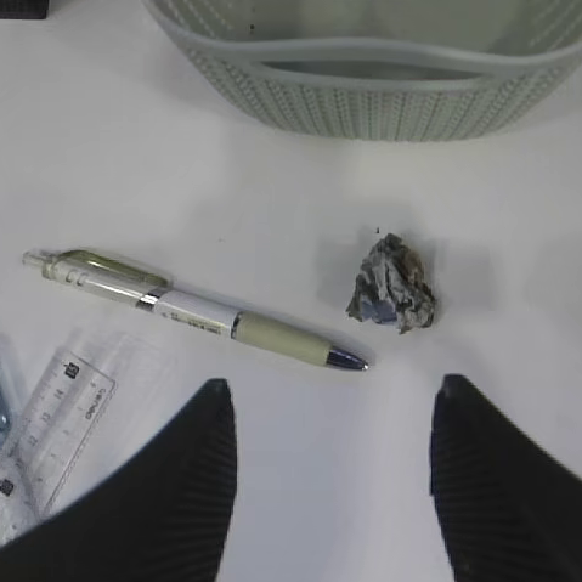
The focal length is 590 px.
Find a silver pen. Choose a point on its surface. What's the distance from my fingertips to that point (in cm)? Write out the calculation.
Where the fingertips would meet: at (329, 393), depth ≈ 12.1 cm
Silver pen: at (91, 272), depth ≈ 24.4 cm
Forward = object depth - fingertip depth = 24.4 - 12.1 = 12.3 cm
Right of the fingertips ≈ -9.8 cm
Down from the fingertips ≈ -2.4 cm
Distance = sqrt(forward^2 + right^2 + down^2) = sqrt(12.3^2 + (-9.8)^2 + (-2.4)^2) = 15.9 cm
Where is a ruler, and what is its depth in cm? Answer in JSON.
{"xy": [29, 473], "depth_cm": 23.3}
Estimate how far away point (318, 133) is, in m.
0.24
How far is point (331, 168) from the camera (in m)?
0.25
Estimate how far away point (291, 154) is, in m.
0.26
